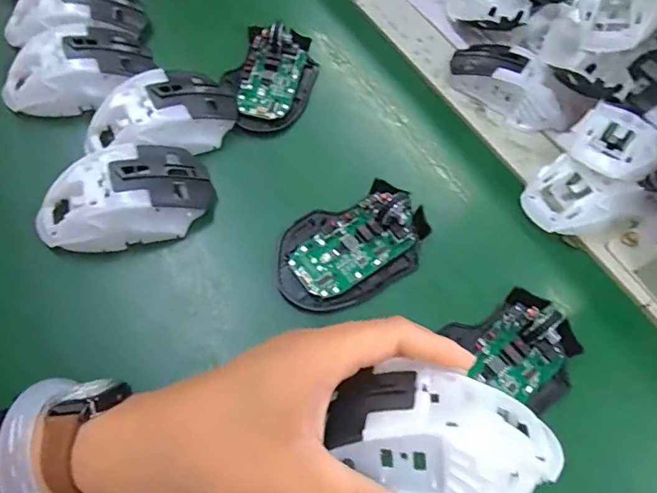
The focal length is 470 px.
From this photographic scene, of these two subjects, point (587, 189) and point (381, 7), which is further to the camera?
point (381, 7)

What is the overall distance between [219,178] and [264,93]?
0.089 metres

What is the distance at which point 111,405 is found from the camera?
18.8 centimetres

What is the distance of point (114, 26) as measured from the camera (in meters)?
0.393

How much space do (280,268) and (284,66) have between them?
191 millimetres

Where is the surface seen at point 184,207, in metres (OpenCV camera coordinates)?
(-0.100, -0.027, 0.325)

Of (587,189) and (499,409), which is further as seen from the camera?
(587,189)

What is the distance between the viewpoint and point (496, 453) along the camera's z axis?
0.180 meters

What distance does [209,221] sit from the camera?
13.27 inches

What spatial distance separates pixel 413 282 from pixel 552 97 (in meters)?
0.209

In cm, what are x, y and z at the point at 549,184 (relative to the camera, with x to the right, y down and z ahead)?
(16.7, -4.7, 35.6)

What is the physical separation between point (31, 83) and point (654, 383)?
1.658 feet

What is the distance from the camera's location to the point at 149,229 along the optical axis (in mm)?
314

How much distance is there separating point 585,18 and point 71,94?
39.1cm

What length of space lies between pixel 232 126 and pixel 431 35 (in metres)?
0.224

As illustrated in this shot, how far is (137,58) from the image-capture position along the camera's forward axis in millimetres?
382

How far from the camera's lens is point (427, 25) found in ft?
1.513

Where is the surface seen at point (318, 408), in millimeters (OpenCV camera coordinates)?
(-4, 63, 183)

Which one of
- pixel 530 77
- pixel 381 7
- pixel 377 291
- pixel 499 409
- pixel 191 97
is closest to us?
pixel 499 409

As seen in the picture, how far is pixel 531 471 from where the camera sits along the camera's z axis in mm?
181

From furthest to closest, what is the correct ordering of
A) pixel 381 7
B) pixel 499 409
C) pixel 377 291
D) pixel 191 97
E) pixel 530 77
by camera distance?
pixel 381 7 → pixel 530 77 → pixel 191 97 → pixel 377 291 → pixel 499 409

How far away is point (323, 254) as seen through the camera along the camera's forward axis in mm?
322

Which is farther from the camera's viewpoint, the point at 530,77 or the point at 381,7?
the point at 381,7
